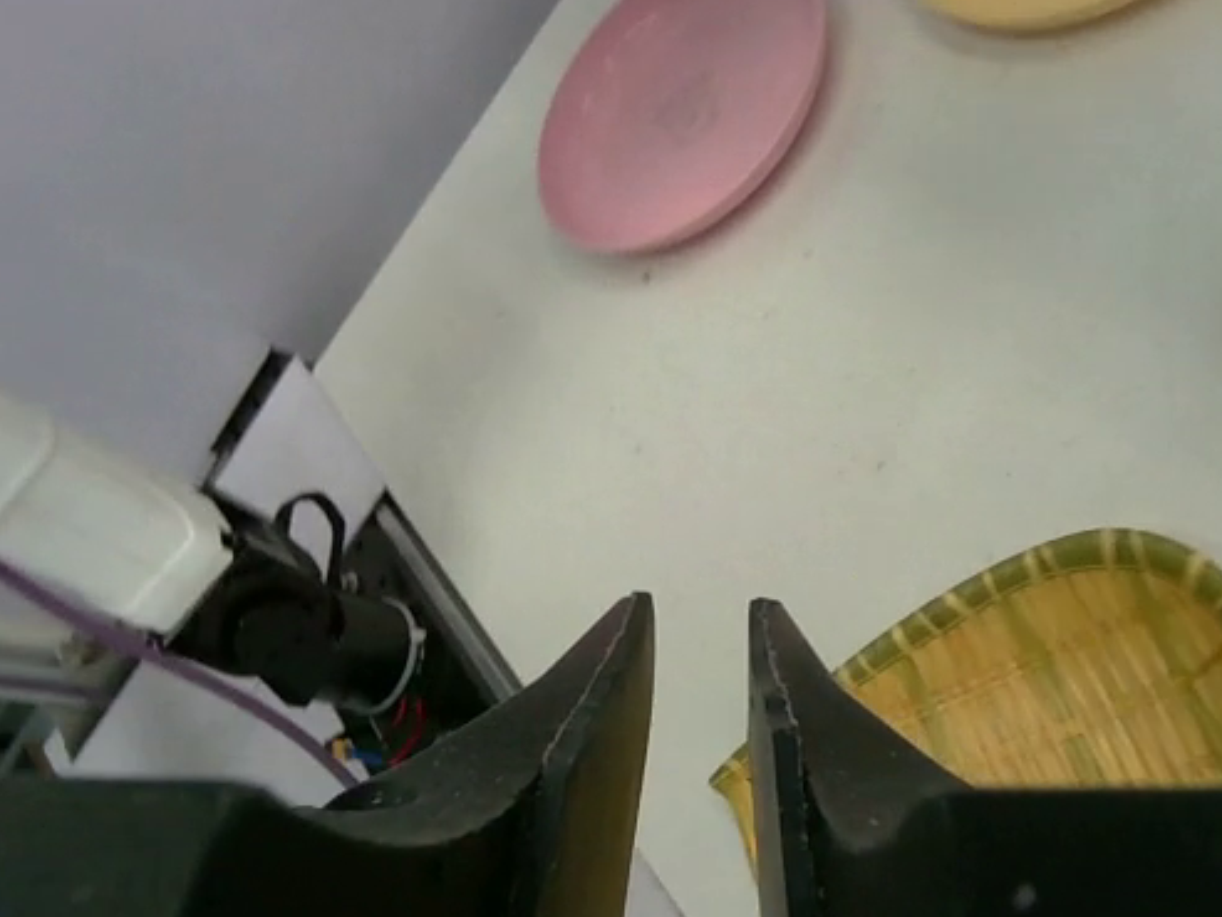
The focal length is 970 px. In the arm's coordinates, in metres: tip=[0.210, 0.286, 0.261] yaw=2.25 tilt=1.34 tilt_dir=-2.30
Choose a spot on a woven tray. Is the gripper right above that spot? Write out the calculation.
Woven tray: pixel (1104, 660)
Where the gripper would land: (1109, 792)
Offset right in the picture ≈ 0.008 m
Offset up in the picture ≈ 0.042 m
Picture right, in the arm's axes = (cos(yaw), sin(yaw)) = (cos(2.25), sin(2.25)) = (-0.628, 0.778)
Picture up, in the arm's axes = (-sin(yaw), cos(yaw)) = (-0.778, -0.628)
Move = offset right × picture right + offset up × picture up = 0.008 × (-0.628, 0.778) + 0.042 × (-0.778, -0.628) = (-0.038, -0.020) m
New position = tip + move = (0.210, 0.286) + (-0.038, -0.020) = (0.172, 0.266) m
Distance to move = √((-0.038)² + (-0.020)²) = 0.043 m
Lined up (within 0.02 m)? 0.043 ≥ 0.02, so no
